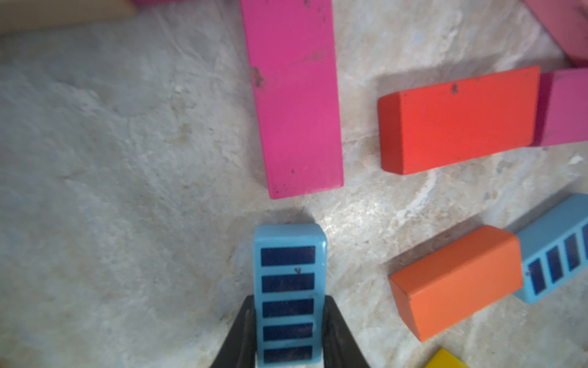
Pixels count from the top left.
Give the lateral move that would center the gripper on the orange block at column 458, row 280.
0.079 meters right

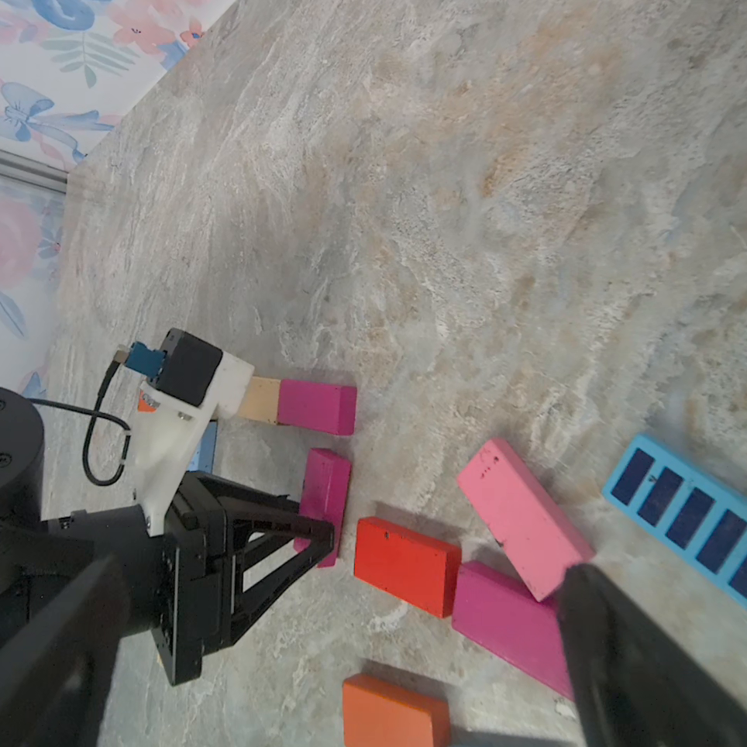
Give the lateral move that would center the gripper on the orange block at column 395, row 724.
0.022 meters right

